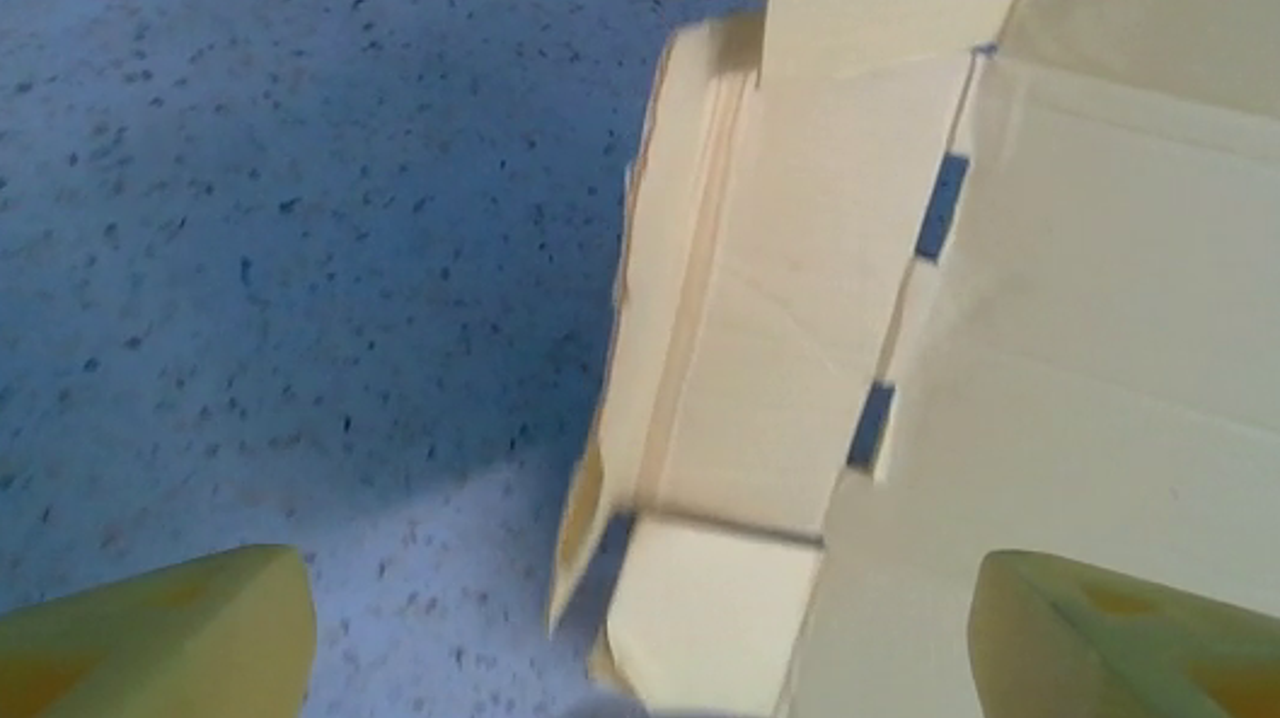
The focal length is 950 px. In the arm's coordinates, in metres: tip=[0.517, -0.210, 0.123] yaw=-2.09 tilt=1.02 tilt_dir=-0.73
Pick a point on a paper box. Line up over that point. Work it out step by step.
Paper box: pixel (1119, 351)
Where the gripper would land: (464, 687)
Gap right in the picture ≈ 0.087 m
Gap up in the picture ≈ 0.045 m
Picture right, in the arm's axes = (cos(yaw), sin(yaw)) = (cos(-2.09), sin(-2.09)) = (-0.496, -0.868)
Picture up, in the arm's axes = (-sin(yaw), cos(yaw)) = (0.868, -0.496)
Move = gap right · picture right + gap up · picture up = 0.087 · (-0.496, -0.868) + 0.045 · (0.868, -0.496) = (-0.004, -0.098) m
New position = tip + move = (0.517, -0.210) + (-0.004, -0.098) = (0.513, -0.308) m
Length of the move = √((-0.004)² + (-0.098)²) = 0.098 m
Already lined up (within 0.02 m)? 0.098 ≥ 0.02, so no
